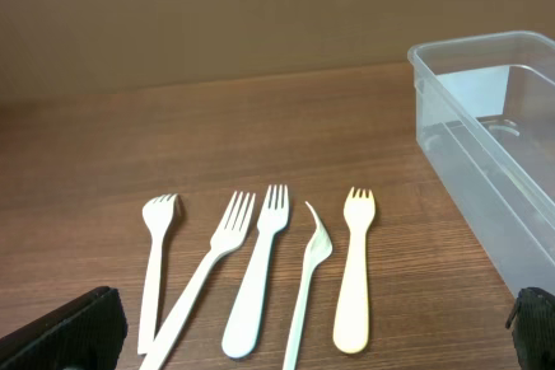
Figure out whether the white fork @ (239,338) lies left or right of the hand.
=> left
Tell me the along-axis distance from the gripper's tips to the white fork @ (239,338). (Unit: centimetres) Number only.
=> 11.7
In the hand cam, gripper up or down to aim squarely at the white fork @ (239,338)?
=> down
